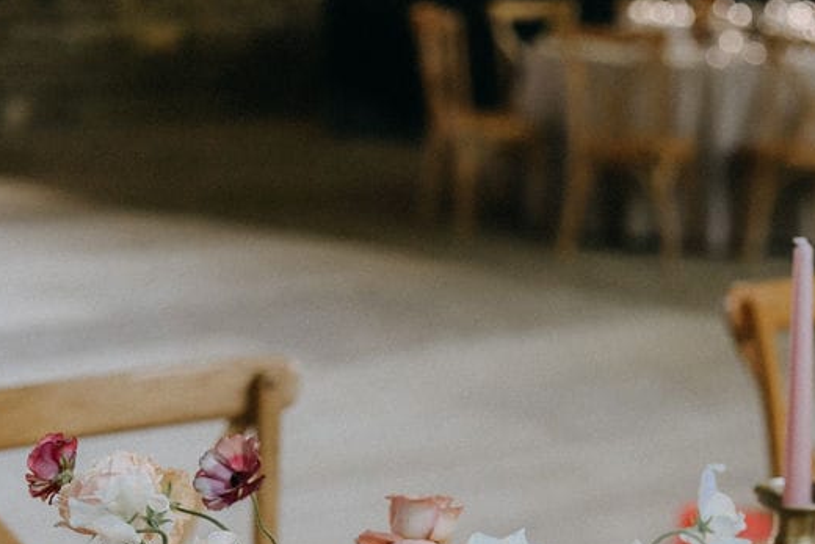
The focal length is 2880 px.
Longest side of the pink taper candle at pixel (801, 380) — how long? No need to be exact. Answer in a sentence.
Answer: The object referred to as the pink taper candle at pixel (801, 380) is roughly 17 centimeters long.
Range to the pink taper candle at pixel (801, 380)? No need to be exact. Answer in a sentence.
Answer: The camera depth at the pink taper candle at pixel (801, 380) is 187 centimeters.
